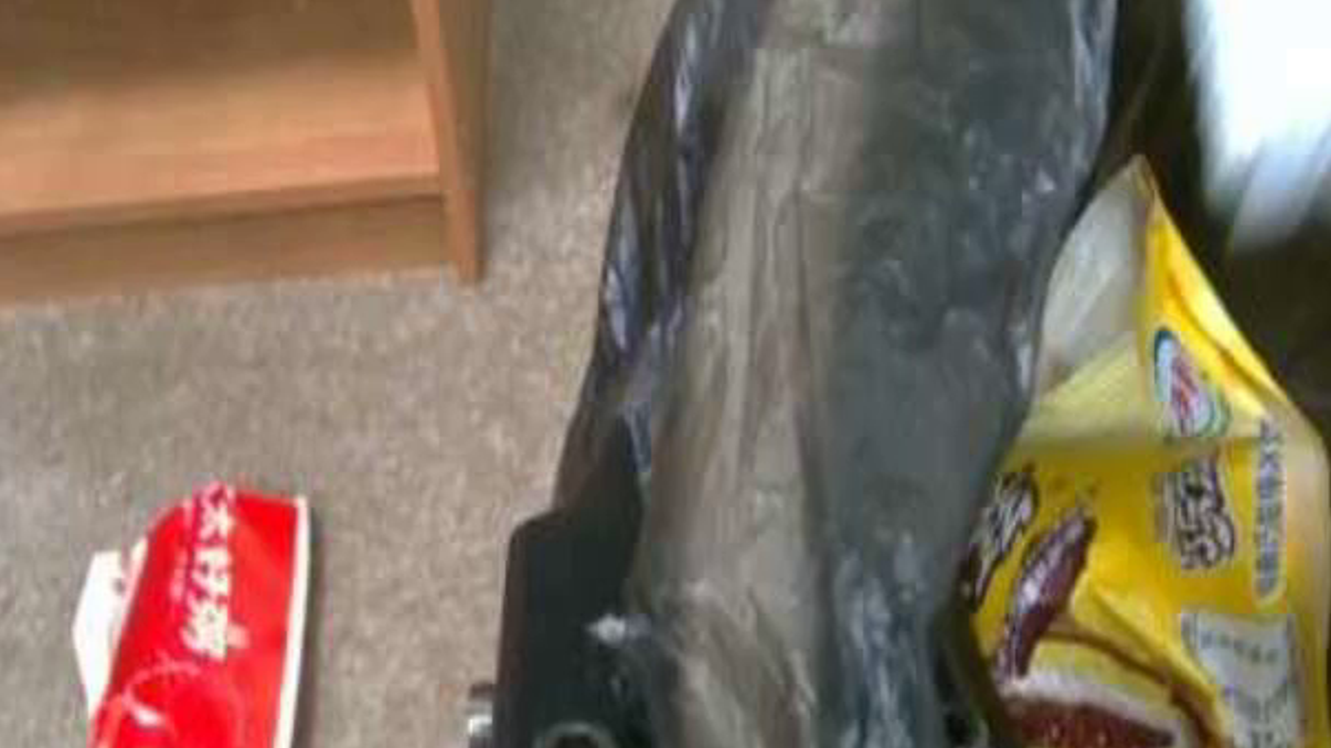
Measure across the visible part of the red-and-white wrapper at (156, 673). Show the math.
Actual size ~ 9.9 cm
Edge pixels: (81, 664), (296, 691)
Size in pixels = sqrt((296 - 81)**2 + (691 - 664)**2) = 217 px
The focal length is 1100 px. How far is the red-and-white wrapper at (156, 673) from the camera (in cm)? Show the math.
Distance from the camera = focal length * actual size / size in pixels = 1100 * 9.9 / 217 = 50.2 cm
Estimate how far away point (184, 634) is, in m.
0.531
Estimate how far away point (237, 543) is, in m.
0.568
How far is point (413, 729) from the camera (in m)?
0.551
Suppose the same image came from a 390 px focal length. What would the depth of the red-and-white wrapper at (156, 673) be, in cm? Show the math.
Distance from the camera = focal length * actual size / size in pixels = 390 * 9.9 / 217 = 17.8 cm
